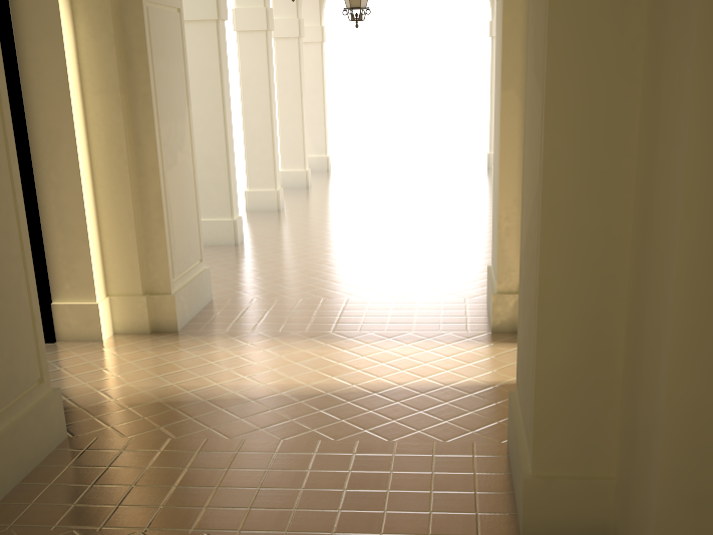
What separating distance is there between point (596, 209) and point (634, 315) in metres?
0.60

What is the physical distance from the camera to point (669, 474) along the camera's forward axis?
157 inches

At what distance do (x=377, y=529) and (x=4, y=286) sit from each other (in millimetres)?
3122

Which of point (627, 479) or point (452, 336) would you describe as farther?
point (452, 336)

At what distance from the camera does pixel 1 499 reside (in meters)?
5.93

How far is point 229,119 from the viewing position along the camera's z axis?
1483 cm

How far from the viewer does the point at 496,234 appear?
31.4 ft

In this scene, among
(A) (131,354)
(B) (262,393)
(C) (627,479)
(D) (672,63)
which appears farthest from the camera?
(A) (131,354)

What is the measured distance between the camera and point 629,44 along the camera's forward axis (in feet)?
15.0

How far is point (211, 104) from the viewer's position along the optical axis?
14.6m

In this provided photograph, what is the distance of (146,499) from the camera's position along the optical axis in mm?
5860

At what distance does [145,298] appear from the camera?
9.77m

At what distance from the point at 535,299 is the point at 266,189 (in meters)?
14.1

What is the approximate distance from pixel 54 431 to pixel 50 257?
3197 mm

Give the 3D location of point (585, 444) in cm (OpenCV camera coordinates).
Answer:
(134, 103, 503)

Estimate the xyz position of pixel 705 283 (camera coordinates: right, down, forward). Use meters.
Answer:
(1.50, 0.07, 3.78)

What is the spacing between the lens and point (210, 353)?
9.08 meters

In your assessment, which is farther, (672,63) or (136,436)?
(136,436)

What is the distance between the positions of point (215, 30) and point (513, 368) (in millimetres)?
8505

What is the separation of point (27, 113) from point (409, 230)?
802 cm

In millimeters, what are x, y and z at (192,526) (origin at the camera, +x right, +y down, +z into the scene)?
(-1049, 1648, 5466)

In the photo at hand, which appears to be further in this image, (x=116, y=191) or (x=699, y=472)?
(x=116, y=191)

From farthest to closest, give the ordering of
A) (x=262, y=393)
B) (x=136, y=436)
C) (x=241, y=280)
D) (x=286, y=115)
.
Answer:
(x=286, y=115) > (x=241, y=280) > (x=262, y=393) > (x=136, y=436)
